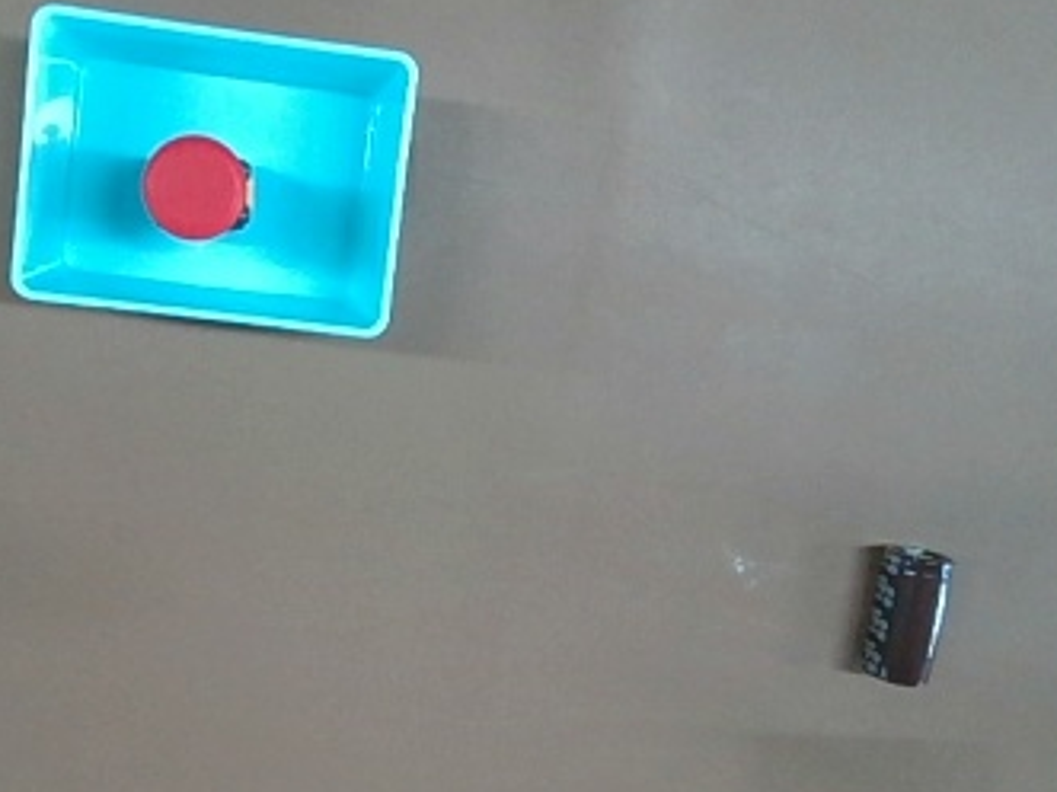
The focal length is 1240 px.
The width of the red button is 4.0 cm.
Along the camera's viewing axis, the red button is 45.6 cm out.
